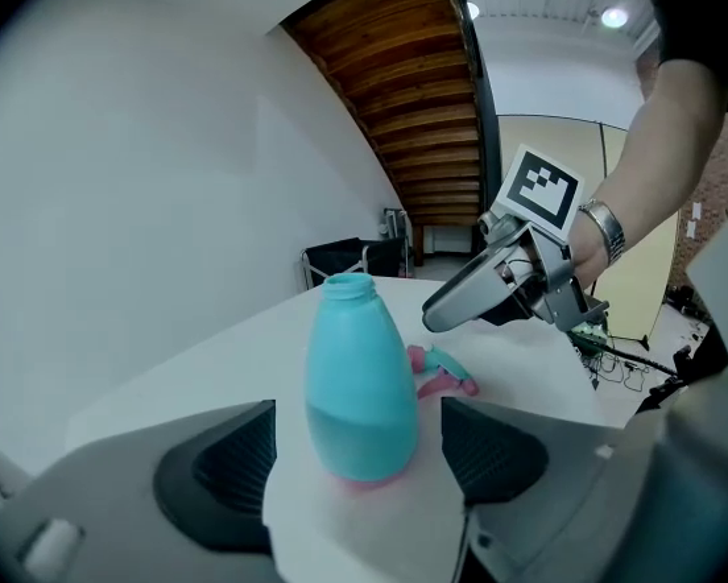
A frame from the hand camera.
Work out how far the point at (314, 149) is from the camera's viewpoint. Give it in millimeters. That's 1367 millimeters.
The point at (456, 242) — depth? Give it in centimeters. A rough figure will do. Roughly 438 centimeters.
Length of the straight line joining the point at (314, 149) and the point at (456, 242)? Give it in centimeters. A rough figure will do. Around 395 centimeters, point to point.
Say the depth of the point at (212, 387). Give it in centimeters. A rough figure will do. About 21 centimeters from the camera.
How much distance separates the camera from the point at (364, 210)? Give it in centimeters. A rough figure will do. Depth: 211 centimeters.
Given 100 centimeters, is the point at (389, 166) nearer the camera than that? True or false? false
